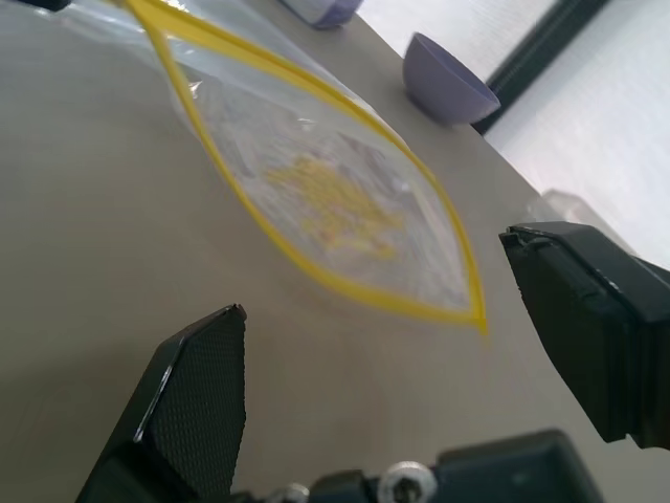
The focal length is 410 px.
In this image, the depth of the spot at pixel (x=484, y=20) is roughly 66.9 cm.
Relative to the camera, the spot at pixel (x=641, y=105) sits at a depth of 58.6 cm.
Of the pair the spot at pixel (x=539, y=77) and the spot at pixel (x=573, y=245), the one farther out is the spot at pixel (x=539, y=77).
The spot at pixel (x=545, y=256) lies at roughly 7.5 cm from the camera.
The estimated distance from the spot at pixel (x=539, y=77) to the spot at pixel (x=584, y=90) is 6.7 cm.
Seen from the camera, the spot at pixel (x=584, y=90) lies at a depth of 61.0 cm.
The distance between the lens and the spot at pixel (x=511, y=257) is 9.4 cm.
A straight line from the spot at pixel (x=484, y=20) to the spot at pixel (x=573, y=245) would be 73.6 cm long.
